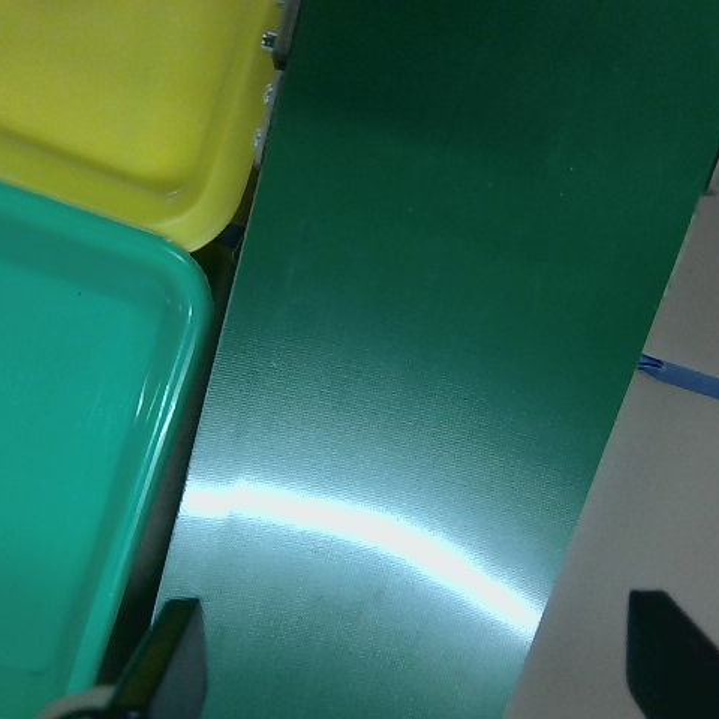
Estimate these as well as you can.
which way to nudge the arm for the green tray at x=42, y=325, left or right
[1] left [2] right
1

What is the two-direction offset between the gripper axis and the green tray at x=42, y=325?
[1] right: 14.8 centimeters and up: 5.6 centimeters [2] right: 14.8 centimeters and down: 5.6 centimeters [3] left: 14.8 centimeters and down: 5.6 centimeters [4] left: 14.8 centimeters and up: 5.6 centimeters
4

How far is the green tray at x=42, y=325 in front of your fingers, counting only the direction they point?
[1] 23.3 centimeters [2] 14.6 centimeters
2

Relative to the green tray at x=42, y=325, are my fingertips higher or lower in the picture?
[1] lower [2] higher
1

